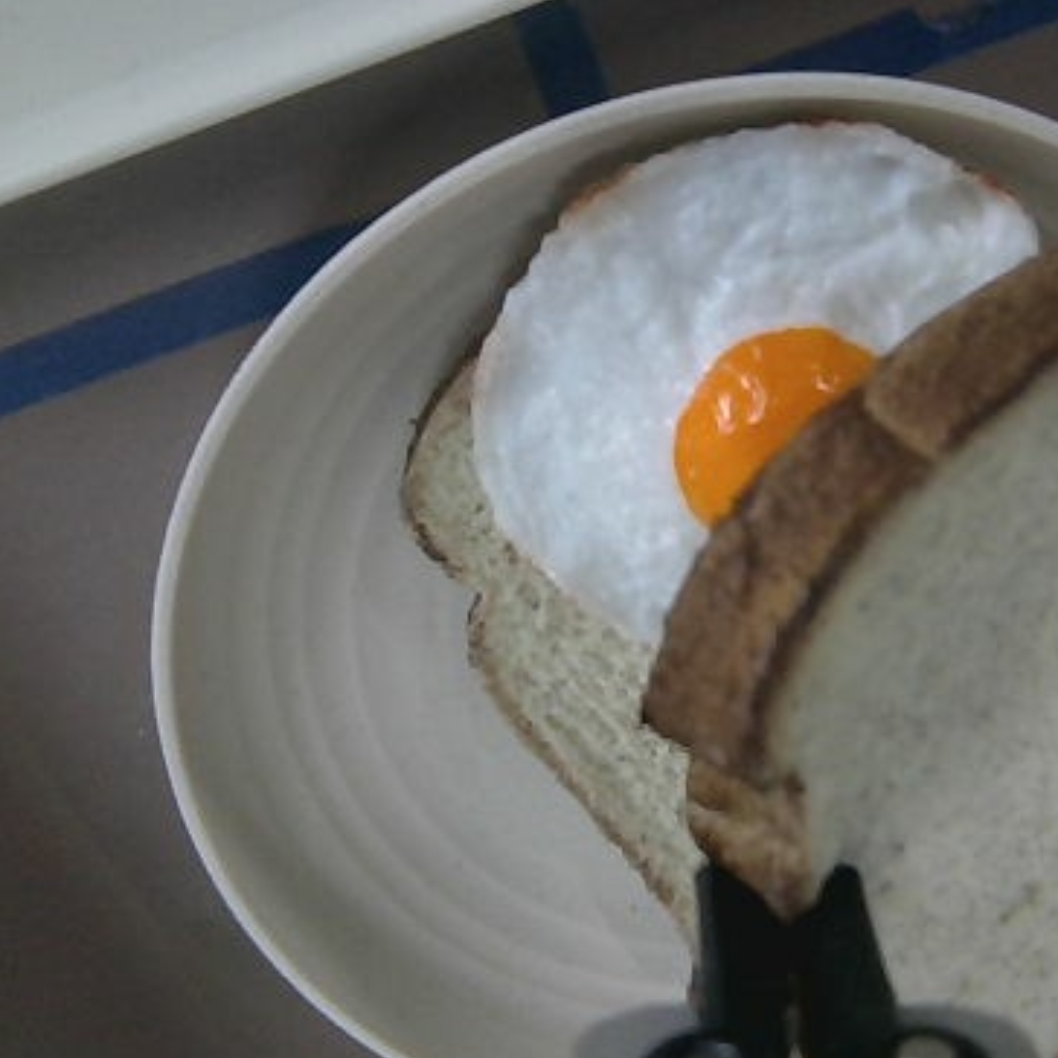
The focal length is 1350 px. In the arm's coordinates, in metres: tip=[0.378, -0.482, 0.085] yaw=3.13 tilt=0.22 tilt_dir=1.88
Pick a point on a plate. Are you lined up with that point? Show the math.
Plate: pixel (385, 838)
Spot straight below the gripper: (706, 622)
Error right in the image ≈ -0.060 m
Error up in the image ≈ -0.035 m
Image right, in the arm's axes = (cos(yaw), sin(yaw)) = (cos(3.13), sin(3.13)) = (-1.000, 0.012)
Image up, in the arm's axes = (-sin(yaw), cos(yaw)) = (-0.012, -1.000)
Move = error right * image right + error up * image up = -0.060 * (-1.000, 0.012) + (-0.035) * (-0.012, -1.000) = (0.060, 0.034) m
Goal = tip + move = (0.378, -0.482) + (0.060, 0.034) = (0.438, -0.448) m
Distance to move = sqrt(0.060^2 + 0.034^2) = 0.069 m
Lined up (within 0.02 m)? 0.069 >= 0.02, so no
